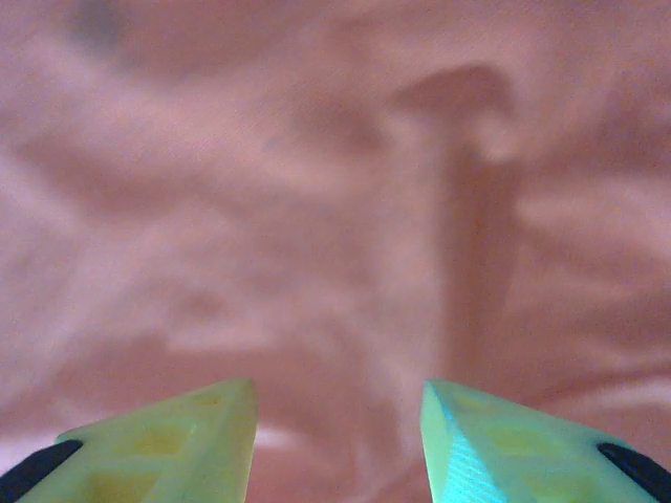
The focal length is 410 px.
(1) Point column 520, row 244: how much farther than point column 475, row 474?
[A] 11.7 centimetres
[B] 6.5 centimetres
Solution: [B]
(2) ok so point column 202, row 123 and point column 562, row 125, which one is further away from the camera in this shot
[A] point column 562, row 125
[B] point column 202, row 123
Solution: [B]
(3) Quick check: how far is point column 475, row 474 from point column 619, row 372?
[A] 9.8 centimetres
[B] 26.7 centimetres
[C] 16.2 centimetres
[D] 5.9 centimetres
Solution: [A]
